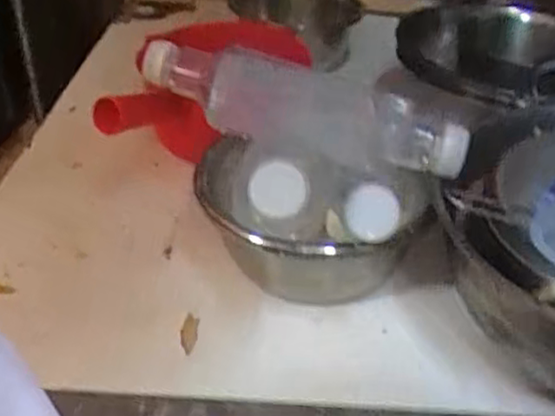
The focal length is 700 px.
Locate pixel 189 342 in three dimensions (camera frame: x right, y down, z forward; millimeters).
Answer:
(-73, 113, 583)

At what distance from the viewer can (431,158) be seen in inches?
22.49

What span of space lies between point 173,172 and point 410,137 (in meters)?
0.295

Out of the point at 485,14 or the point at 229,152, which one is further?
the point at 485,14

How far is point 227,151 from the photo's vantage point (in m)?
0.650

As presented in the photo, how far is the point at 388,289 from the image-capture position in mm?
644

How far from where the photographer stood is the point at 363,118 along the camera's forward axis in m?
0.544

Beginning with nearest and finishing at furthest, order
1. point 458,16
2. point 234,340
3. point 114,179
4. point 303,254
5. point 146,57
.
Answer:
point 303,254, point 234,340, point 146,57, point 114,179, point 458,16

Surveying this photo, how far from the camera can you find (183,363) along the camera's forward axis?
0.584 metres

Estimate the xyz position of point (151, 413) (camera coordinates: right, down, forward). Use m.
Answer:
(-0.082, 0.133, 0.450)

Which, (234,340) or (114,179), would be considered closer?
(234,340)

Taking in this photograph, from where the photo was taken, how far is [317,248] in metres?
0.531

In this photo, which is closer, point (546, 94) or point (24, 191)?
point (546, 94)

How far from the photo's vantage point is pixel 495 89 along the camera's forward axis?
2.517 feet

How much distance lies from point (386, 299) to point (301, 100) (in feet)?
0.653

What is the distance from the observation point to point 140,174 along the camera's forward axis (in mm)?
770

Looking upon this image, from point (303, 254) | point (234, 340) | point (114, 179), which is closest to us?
point (303, 254)

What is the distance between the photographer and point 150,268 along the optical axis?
650 mm

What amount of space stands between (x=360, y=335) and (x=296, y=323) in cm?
5.5

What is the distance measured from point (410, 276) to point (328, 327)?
0.301ft

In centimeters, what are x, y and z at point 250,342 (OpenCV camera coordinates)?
(-2.3, 11.4, 59.0)

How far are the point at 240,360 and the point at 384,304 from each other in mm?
139

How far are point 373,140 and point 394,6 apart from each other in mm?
827
